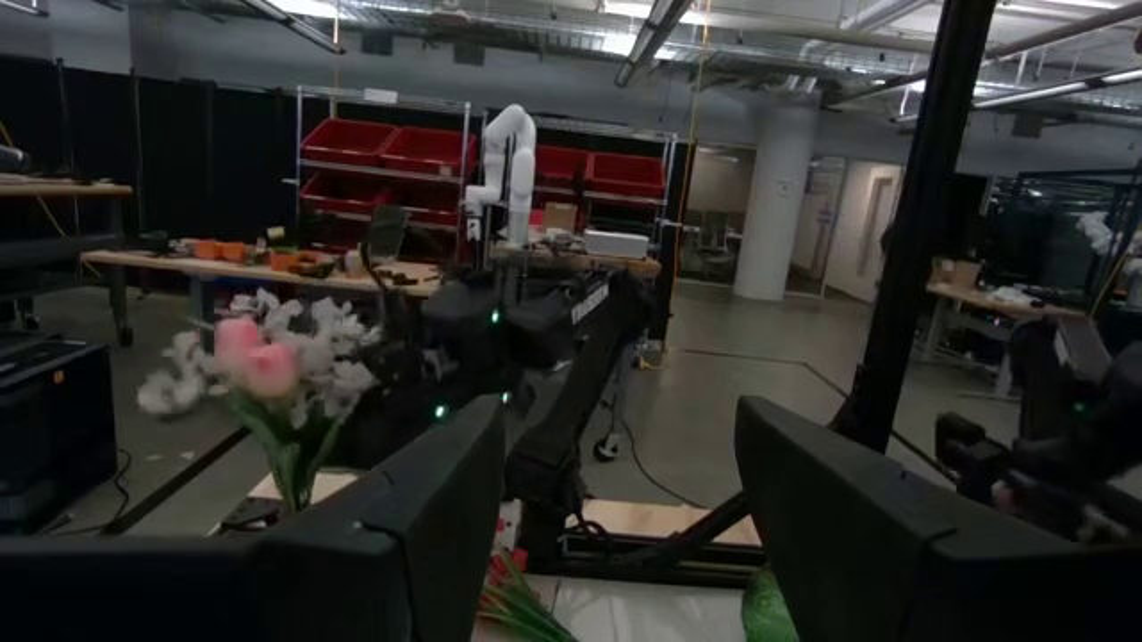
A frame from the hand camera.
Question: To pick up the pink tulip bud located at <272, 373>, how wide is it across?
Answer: 3.7 centimetres wide.

